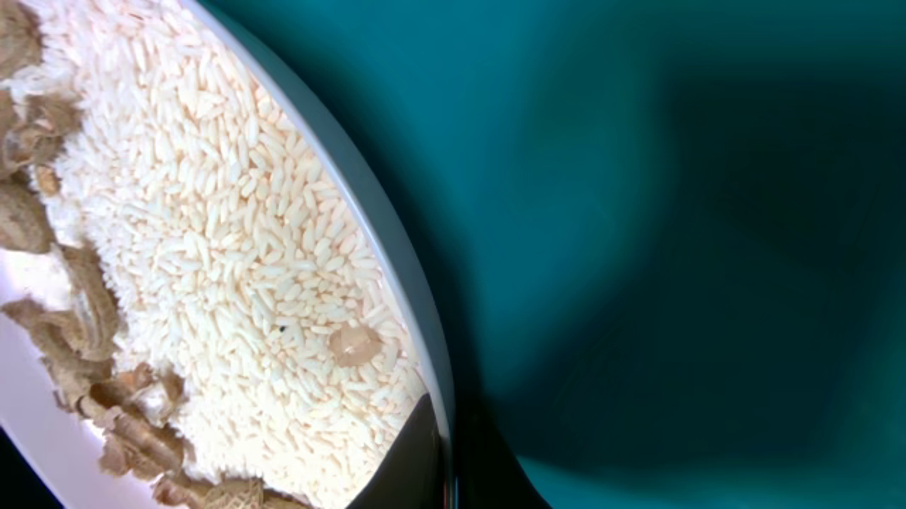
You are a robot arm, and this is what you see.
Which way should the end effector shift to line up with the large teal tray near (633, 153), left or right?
The lateral correction needed for the large teal tray near (633, 153) is to the right.
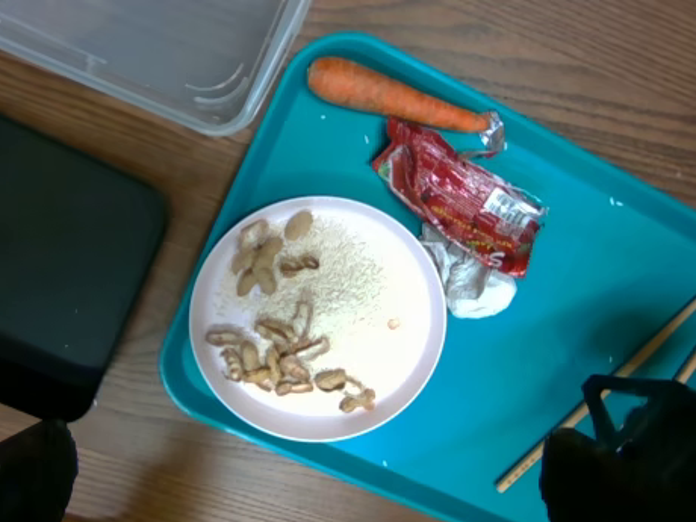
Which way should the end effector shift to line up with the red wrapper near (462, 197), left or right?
The lateral correction needed for the red wrapper near (462, 197) is to the right.
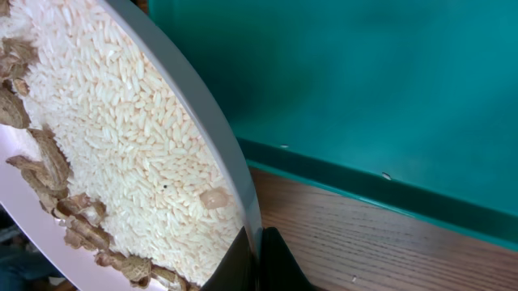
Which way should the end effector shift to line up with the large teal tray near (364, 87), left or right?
The lateral correction needed for the large teal tray near (364, 87) is to the right.
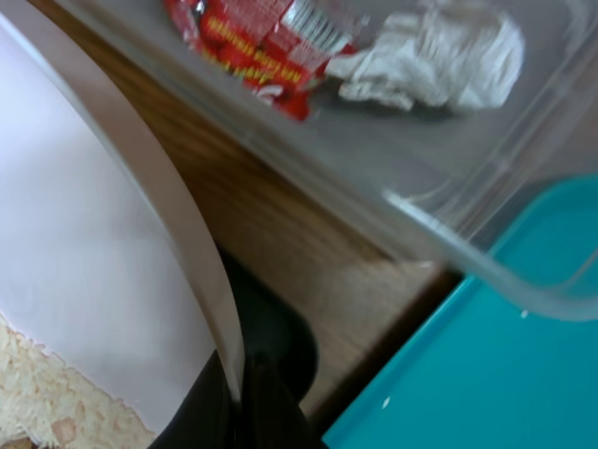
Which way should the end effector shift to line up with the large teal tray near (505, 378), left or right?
The lateral correction needed for the large teal tray near (505, 378) is to the right.
